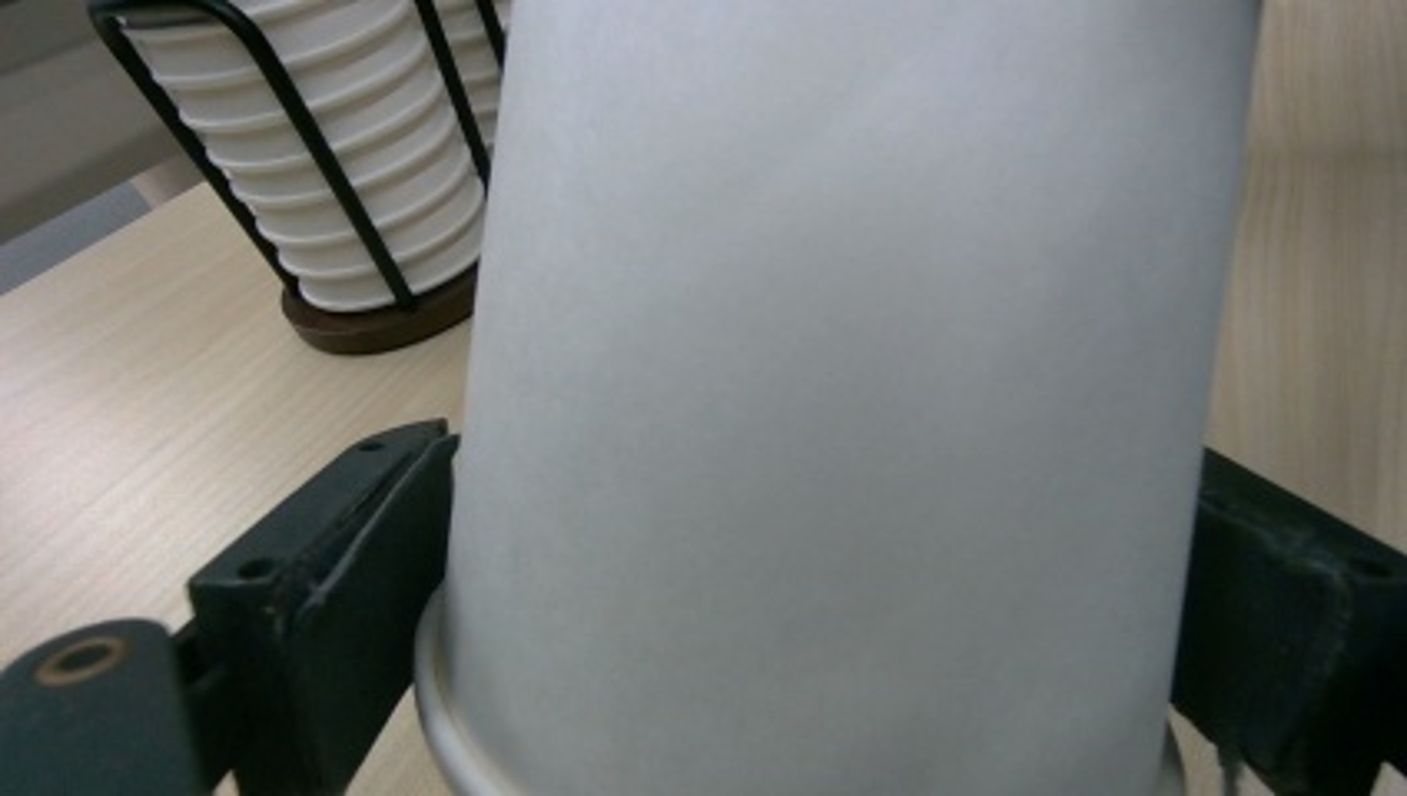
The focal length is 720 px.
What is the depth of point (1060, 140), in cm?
4.8
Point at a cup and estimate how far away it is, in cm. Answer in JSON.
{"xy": [831, 383], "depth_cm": 5.0}
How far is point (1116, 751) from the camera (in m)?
0.063
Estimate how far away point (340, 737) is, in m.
0.068
